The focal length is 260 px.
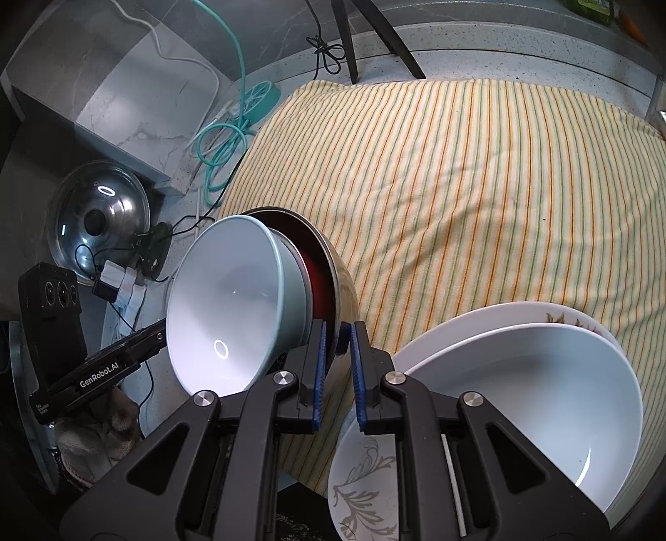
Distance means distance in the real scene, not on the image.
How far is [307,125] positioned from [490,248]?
0.248m

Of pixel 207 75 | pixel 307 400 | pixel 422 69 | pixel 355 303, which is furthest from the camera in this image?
pixel 207 75

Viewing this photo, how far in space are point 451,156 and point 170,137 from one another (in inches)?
21.23

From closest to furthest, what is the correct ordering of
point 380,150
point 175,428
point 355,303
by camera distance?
point 175,428 < point 355,303 < point 380,150

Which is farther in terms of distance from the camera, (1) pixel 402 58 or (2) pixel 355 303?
(1) pixel 402 58

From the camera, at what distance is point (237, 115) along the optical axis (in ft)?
1.338

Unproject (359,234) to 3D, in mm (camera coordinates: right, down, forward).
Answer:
(20, -23, 203)

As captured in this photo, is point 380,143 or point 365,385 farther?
point 380,143

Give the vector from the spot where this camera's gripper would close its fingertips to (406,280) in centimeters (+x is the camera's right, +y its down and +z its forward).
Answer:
(4.9, -2.4, 4.5)

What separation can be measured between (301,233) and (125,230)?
1.953 feet

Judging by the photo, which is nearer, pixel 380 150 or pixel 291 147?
pixel 380 150

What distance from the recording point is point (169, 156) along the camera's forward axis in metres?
0.432

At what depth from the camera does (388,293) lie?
0.177m

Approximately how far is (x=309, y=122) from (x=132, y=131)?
1.281ft

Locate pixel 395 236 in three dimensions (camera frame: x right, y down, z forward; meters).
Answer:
(0.046, -0.020, 0.186)

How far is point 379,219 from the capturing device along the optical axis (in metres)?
0.196

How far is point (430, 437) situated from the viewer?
5.1cm

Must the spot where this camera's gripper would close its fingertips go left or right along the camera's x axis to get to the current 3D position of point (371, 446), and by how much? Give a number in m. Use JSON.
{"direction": "right", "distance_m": 0.019}

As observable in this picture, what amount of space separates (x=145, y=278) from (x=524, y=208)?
0.645 meters

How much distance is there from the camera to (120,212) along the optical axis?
45.8 centimetres

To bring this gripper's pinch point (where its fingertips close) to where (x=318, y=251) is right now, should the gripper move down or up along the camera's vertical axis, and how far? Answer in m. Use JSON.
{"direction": "up", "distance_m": 0.043}

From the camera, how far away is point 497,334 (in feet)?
0.298

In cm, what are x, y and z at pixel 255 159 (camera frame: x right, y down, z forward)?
(-10.5, -13.8, 30.9)

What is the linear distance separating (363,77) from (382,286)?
13.23 inches

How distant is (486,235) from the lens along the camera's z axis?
0.496 feet

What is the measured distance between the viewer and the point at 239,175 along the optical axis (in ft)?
1.020

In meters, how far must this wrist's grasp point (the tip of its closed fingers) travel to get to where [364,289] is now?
0.065
